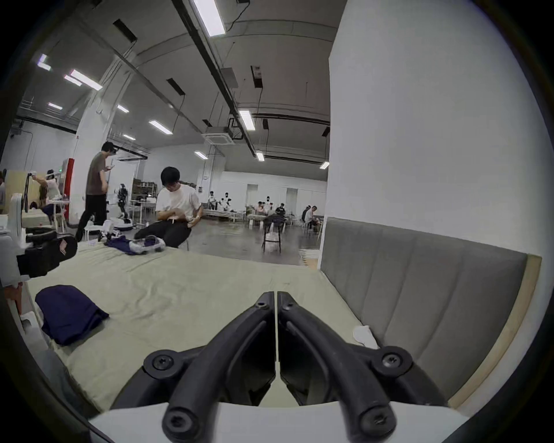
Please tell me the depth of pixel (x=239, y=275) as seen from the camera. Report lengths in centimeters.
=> 87.3 centimeters or so.
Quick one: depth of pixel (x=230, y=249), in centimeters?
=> Maybe 330.4 centimeters.
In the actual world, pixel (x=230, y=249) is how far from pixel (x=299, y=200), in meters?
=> Estimated: 5.119 meters.
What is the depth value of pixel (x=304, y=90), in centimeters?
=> About 449.8 centimeters from the camera.
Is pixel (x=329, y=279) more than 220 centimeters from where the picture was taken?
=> No.
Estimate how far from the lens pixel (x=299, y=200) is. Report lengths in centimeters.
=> 772.2 centimeters.
